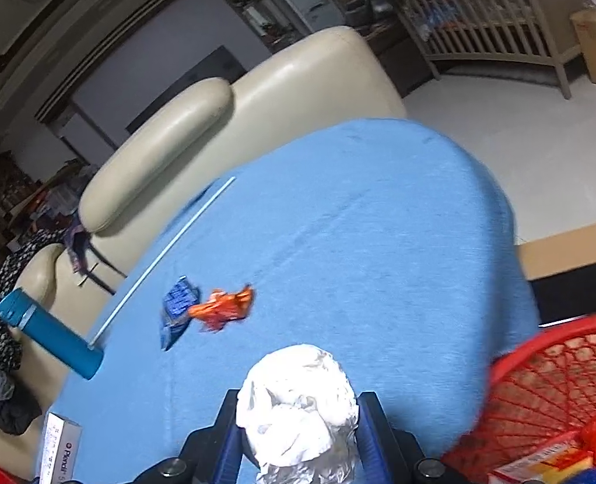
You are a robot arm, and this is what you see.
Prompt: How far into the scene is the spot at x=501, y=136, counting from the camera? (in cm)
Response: It's 142.0 centimeters away.

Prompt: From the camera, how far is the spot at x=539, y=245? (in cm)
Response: Approximately 40.5 centimeters.

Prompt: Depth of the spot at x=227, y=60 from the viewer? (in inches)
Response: That's 168.9 inches.

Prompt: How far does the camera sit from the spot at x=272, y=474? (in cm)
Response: I'd say 8.9 centimeters.

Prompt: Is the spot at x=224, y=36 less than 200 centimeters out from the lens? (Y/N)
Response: N

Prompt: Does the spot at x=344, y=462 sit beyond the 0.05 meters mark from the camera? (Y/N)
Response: Y

